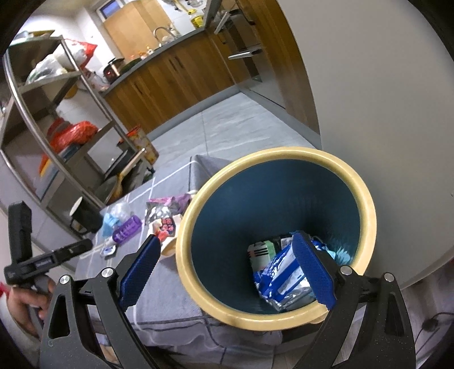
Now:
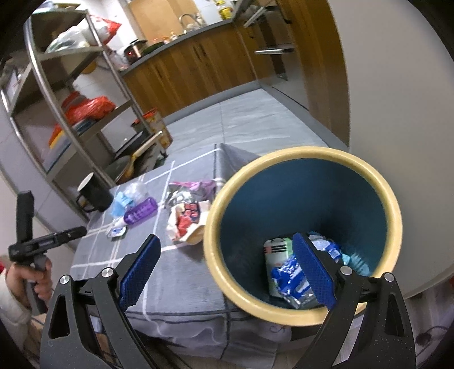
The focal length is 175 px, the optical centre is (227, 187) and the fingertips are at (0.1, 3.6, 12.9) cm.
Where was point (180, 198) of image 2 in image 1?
[159, 213]
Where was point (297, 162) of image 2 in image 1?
[266, 165]
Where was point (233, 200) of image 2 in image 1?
[203, 210]
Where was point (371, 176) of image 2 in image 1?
[341, 171]
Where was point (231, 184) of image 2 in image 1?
[200, 196]
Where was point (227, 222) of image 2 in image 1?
[199, 232]
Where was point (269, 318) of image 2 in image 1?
[245, 325]
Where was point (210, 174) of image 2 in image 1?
[185, 187]
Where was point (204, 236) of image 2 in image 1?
[176, 248]
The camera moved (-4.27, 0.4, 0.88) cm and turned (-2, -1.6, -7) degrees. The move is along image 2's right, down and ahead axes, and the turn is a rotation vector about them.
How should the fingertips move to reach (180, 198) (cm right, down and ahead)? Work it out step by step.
In image 1: (159, 213)
Lens distortion: too large to triangulate
Estimated depth ≈ 30.1 cm
Right of the camera ≈ -8.4 cm
Down from the camera ≈ 1.9 cm
Offset = (right, down, depth) − fingertips = (-8.4, 1.9, 30.1) − (0.1, 3.6, 12.9) = (-8.5, -1.7, 17.2) cm
Is that point where the fingertips would close? no
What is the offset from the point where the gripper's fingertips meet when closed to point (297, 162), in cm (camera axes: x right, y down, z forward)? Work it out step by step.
In image 1: (266, 165)
Lens distortion: too large to triangulate
Estimated depth ≈ 27.6 cm
Right of the camera ≈ 11.8 cm
Down from the camera ≈ -4.2 cm
Offset = (right, down, depth) − fingertips = (11.8, -4.2, 27.6) − (0.1, 3.6, 12.9) = (11.7, -7.8, 14.7) cm
Is that point where the fingertips would close? no
